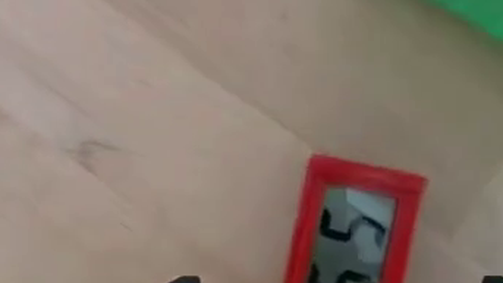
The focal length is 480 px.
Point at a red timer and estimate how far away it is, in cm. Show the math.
Pixel: (358, 206)
Edges: (289, 256), (403, 280)
Size in pixels = √((403 - 289)² + (280 - 256)²) = 116 px
Physical size ≈ 3.5 cm
Distance from the camera = focal length × physical size / size in pixels = 480 × 3.5 / 116 = 14.5 cm
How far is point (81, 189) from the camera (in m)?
0.154
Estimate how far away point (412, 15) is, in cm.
15.3
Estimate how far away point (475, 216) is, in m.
0.155
